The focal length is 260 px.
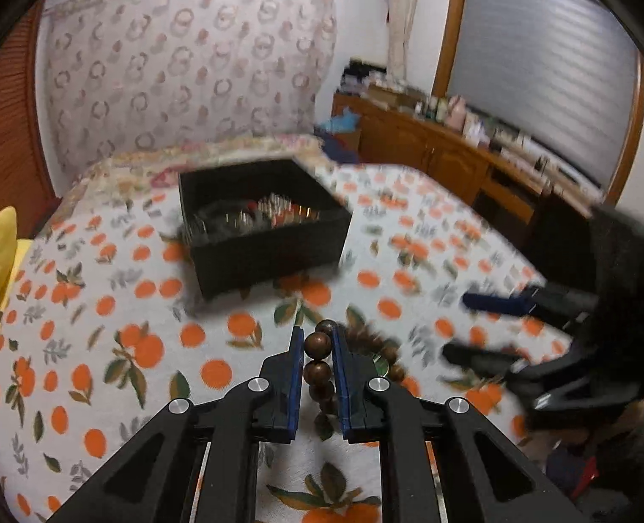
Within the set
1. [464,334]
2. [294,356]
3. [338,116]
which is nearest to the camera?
[294,356]

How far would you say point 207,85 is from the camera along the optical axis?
1.463m

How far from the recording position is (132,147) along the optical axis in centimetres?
144.7

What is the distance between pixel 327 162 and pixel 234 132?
1.150 metres

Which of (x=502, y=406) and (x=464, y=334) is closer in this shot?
(x=502, y=406)

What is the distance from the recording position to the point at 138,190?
31.82 inches

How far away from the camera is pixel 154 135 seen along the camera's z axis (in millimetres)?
1500

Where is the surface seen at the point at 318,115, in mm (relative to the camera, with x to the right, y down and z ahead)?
(-30, -1308, 2070)

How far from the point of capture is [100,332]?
144 mm

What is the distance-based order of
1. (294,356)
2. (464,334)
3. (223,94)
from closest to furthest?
1. (294,356)
2. (464,334)
3. (223,94)

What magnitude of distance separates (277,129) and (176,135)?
0.839m

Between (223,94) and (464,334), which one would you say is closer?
(464,334)

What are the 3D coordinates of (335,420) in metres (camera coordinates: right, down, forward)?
(0.008, 0.098, 0.139)

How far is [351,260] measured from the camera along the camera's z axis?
250mm

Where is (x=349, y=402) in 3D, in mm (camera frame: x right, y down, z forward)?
(9, 44, 72)

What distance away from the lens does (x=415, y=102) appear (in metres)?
1.535

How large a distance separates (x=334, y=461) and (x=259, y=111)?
2213 mm

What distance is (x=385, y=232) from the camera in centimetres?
29.5

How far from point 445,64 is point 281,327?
2189mm

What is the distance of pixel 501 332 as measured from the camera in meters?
0.209

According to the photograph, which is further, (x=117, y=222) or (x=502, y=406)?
(x=117, y=222)

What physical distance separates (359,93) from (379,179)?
1871 mm

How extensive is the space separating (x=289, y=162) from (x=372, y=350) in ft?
0.714
